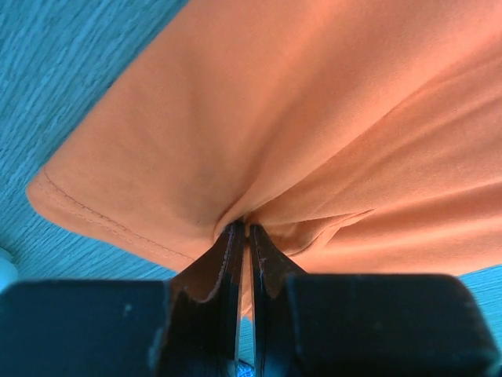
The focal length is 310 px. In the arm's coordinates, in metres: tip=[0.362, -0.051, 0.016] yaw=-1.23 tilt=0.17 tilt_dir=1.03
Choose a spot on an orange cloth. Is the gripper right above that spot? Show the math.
Orange cloth: at (337, 123)
Going straight down, the gripper lands at: (244, 228)
Error right in the picture ≈ 0.032 m
Error up in the picture ≈ 0.060 m
Picture right, in the arm's axes = (cos(yaw), sin(yaw)) = (cos(-1.23), sin(-1.23)) = (0.334, -0.942)
Picture up, in the arm's axes = (-sin(yaw), cos(yaw)) = (0.942, 0.334)
Move = error right × picture right + error up × picture up = 0.032 × (0.334, -0.942) + 0.060 × (0.942, 0.334) = (0.067, -0.010) m
Goal = tip + move = (0.362, -0.051) + (0.067, -0.010) = (0.429, -0.061) m
Length of the move = √(0.067² + (-0.010)²) = 0.068 m
Lined up (within 0.02 m)? 0.068 ≥ 0.02, so no
